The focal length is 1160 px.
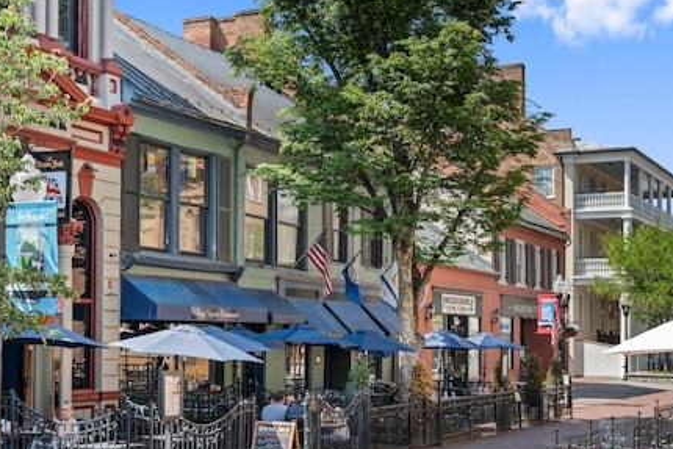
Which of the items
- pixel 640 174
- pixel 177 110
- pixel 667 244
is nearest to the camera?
pixel 177 110

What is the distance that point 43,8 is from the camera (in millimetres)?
20220

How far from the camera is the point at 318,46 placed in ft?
79.0

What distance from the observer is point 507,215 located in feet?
81.0

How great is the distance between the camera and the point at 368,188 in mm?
24809

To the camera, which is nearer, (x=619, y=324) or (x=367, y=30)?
(x=367, y=30)

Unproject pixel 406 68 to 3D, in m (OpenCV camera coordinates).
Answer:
(1.35, -3.03, 22.30)

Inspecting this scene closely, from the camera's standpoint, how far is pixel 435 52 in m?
21.9

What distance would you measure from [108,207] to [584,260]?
4039 cm

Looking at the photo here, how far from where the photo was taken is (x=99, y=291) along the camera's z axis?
858 inches

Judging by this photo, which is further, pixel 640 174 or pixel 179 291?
pixel 640 174

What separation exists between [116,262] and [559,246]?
3748 cm

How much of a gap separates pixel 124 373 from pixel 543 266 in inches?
1298

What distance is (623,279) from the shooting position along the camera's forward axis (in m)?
51.7

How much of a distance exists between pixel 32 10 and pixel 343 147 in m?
6.59

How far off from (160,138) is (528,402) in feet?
37.9

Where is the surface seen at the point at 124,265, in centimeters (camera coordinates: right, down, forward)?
(-418, 80, 2292)

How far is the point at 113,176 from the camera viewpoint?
2229 centimetres

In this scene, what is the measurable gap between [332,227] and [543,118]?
28.0 feet

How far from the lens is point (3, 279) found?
10570mm

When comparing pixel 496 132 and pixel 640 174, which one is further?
pixel 640 174

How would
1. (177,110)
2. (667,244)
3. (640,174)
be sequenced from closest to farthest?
(177,110) < (667,244) < (640,174)

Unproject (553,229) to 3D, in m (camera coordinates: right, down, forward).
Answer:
(10.28, 0.22, 54.70)
